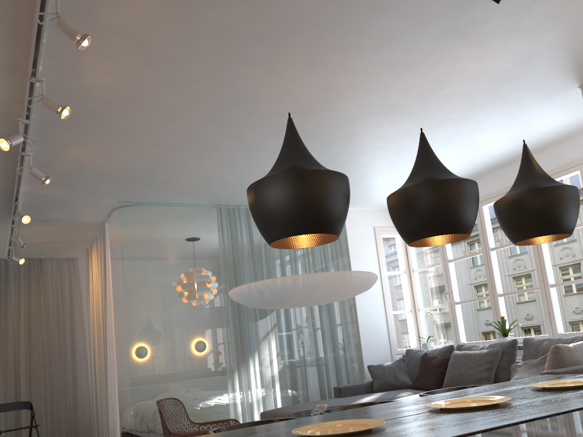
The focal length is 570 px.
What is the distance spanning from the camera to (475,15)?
338 cm

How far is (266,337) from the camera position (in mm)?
6498

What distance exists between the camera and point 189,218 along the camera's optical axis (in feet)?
21.2

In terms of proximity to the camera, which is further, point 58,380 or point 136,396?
point 58,380

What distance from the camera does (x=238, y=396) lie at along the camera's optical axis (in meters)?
6.16

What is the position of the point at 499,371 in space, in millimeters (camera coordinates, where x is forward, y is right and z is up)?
(5410, 2018, -1481)

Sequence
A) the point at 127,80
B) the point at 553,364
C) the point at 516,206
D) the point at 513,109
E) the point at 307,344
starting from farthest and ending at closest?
the point at 307,344 > the point at 513,109 > the point at 553,364 > the point at 127,80 > the point at 516,206

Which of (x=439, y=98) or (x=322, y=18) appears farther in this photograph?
(x=439, y=98)

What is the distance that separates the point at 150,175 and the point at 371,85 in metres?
2.37

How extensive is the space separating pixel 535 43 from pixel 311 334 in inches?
163

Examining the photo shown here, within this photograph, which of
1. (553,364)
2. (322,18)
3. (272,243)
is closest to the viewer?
(272,243)

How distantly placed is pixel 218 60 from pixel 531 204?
6.57 ft

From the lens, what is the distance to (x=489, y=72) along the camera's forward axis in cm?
412

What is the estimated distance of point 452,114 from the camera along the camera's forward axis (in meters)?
4.79

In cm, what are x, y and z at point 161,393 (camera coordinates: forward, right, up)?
(579, -136, -182)

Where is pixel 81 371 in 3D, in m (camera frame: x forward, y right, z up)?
(8.19, -3.06, -2.23)

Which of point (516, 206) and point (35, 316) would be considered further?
point (35, 316)

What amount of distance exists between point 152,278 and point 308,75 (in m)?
3.16

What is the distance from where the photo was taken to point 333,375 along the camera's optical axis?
267 inches

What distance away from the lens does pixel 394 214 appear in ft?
8.37

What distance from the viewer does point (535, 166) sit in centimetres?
292

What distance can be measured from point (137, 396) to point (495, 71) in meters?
4.44

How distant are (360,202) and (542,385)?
466cm
